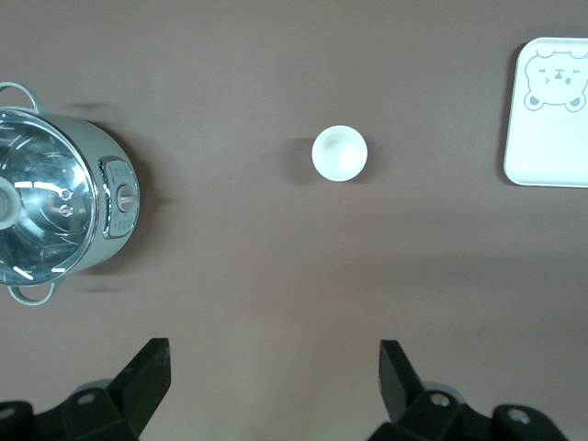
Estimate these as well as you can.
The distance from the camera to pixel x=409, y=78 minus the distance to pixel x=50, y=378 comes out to -0.108 m.
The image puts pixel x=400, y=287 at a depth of 0.608 m.
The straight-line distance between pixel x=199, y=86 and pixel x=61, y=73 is 0.232 m.
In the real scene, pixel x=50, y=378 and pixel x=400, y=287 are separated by 0.669 m, point to point.
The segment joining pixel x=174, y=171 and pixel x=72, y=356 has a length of 0.402 m.
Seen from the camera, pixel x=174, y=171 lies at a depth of 0.596 m.
